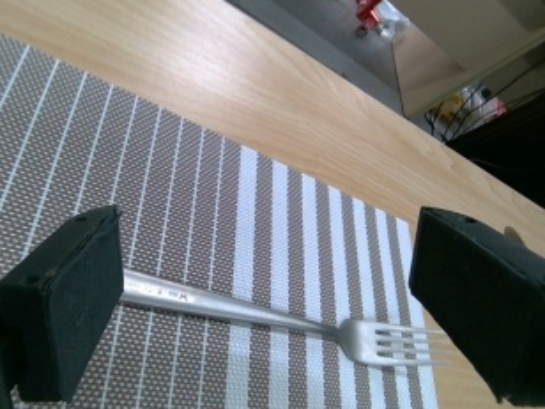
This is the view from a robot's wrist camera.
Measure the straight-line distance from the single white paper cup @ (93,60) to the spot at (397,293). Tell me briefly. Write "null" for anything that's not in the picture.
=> null
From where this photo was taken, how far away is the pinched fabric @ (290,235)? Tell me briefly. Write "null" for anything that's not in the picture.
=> null
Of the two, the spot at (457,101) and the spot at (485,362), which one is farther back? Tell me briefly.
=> The spot at (457,101), by depth.
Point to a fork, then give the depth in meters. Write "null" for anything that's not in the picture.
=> (275,316), 0.183 m
